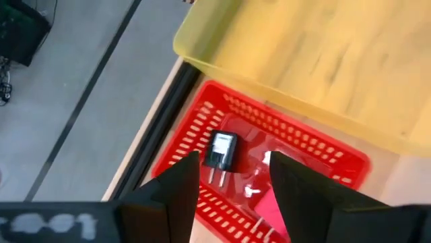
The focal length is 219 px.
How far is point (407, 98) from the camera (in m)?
0.20
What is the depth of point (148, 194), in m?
0.06
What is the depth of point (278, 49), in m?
0.25
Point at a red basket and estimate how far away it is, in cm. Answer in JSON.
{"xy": [296, 128], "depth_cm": 17.6}
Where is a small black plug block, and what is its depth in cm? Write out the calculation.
Position in the image: (222, 149)
Endpoints: (205, 156), (233, 160)
Apparent size = sqrt((233 - 205)^2 + (160 - 156)^2) = 28 px
True size ≈ 2.9 cm
Depth = focal length * true size / apparent size = 219 * 2.9 / 28 = 22.7 cm
